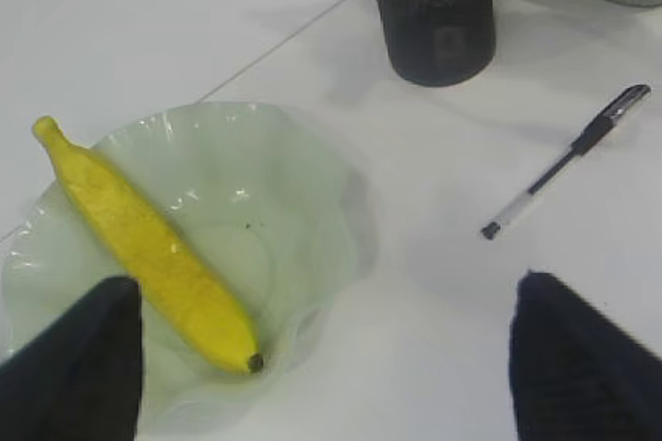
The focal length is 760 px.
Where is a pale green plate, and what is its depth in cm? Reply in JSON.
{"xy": [259, 193], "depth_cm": 51.2}
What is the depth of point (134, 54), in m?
0.658
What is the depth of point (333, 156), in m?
0.464
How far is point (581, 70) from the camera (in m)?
0.535
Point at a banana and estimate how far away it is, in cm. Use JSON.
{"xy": [180, 286], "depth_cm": 45.0}
